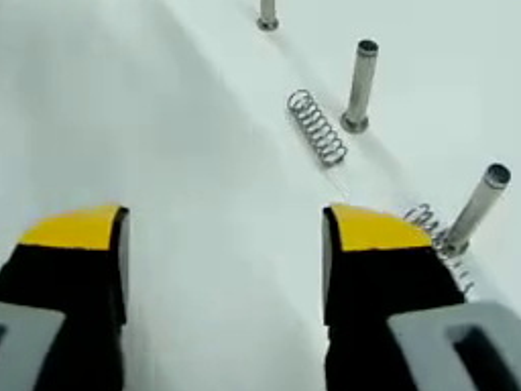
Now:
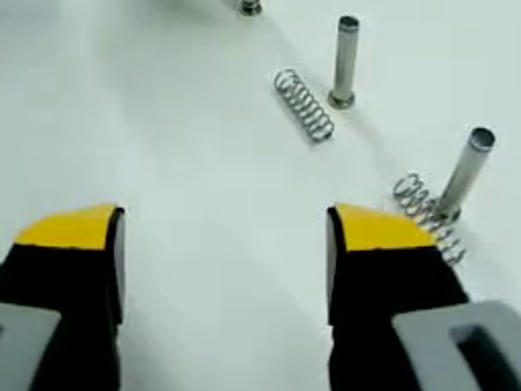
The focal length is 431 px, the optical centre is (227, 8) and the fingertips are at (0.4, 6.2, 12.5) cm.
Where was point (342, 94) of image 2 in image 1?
[356, 117]
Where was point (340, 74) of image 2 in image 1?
[356, 97]
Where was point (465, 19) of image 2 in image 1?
[481, 43]
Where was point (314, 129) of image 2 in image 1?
[327, 153]
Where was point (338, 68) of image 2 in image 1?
[354, 91]
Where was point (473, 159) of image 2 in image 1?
[486, 195]
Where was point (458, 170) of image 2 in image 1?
[471, 204]
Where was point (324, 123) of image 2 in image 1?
[337, 147]
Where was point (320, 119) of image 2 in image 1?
[333, 142]
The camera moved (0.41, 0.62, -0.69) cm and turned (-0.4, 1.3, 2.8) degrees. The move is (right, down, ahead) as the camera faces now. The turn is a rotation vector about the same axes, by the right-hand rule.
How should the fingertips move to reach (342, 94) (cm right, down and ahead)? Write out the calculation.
Match in image 1: (356, 117)
Lens distortion: too large to triangulate
Depth by eye ≈ 24.3 cm
Right of the camera ≈ 6.8 cm
Down from the camera ≈ 5.1 cm
From the fingertips = (right, down, depth) − fingertips = (6.8, 5.1, 24.3) − (0.4, 6.2, 12.5) = (6.4, -1.1, 11.8) cm
Is that point where the fingertips would close? no
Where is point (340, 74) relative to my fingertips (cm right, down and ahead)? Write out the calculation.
Match in image 1: (356, 97)
Lens distortion: too large to triangulate
Depth by eye ≈ 23.6 cm
Right of the camera ≈ 6.4 cm
Down from the camera ≈ 3.7 cm
From the fingertips = (right, down, depth) − fingertips = (6.4, 3.7, 23.6) − (0.4, 6.2, 12.5) = (6.0, -2.5, 11.1) cm
Is that point where the fingertips would close? no
